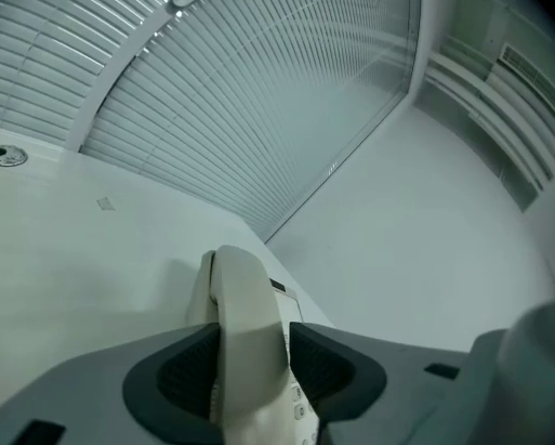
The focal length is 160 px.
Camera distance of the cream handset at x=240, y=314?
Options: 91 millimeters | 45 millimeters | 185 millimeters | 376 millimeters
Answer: 91 millimeters
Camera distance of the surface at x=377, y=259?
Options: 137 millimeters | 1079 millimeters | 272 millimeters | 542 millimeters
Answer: 1079 millimeters
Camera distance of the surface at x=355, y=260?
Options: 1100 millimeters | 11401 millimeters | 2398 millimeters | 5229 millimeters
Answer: 1100 millimeters
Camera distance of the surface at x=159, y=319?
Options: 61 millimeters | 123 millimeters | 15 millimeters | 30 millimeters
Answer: 123 millimeters
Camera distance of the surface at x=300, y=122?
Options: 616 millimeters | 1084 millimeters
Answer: 616 millimeters
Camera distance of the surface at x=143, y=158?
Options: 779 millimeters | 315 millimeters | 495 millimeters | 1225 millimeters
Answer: 315 millimeters
